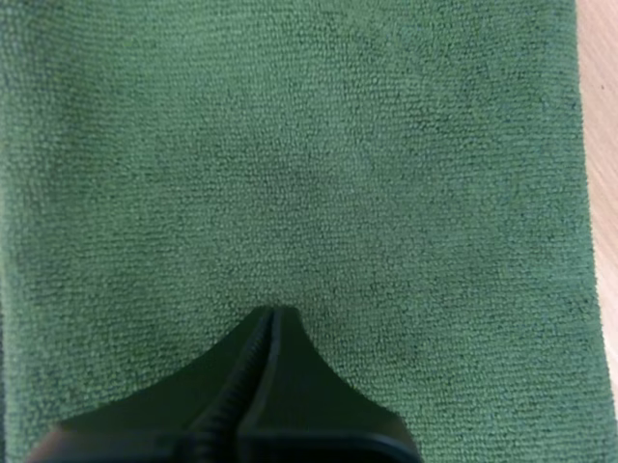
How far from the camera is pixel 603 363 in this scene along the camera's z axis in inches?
5.35

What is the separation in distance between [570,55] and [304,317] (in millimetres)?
141

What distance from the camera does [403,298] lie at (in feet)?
0.432

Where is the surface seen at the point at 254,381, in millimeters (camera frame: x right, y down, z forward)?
(-14, 35, 84)

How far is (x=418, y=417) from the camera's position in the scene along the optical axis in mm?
129

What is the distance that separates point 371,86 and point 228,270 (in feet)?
0.270

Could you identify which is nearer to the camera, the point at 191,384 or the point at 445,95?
the point at 191,384

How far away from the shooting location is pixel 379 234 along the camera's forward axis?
0.434 feet

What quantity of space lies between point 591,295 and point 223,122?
0.147 metres

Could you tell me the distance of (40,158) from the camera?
12.1 cm

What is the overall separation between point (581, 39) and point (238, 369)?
18.2cm

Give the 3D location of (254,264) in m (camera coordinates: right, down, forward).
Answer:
(-0.021, 0.012, 0.128)

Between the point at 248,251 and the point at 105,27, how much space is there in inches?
3.56

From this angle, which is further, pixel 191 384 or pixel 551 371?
pixel 551 371

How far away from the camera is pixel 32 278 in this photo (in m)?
0.119

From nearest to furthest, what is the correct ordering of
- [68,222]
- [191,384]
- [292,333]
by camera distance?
[191,384], [292,333], [68,222]

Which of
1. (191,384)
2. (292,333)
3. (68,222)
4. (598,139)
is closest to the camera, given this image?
(191,384)

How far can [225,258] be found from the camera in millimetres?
127

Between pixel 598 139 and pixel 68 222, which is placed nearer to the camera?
pixel 68 222

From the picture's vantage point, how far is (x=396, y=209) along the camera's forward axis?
133 millimetres

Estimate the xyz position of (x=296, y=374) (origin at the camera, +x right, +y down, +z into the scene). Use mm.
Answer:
(-4, 30, 76)

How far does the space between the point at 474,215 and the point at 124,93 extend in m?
0.130

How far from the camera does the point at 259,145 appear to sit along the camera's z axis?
13.0 cm
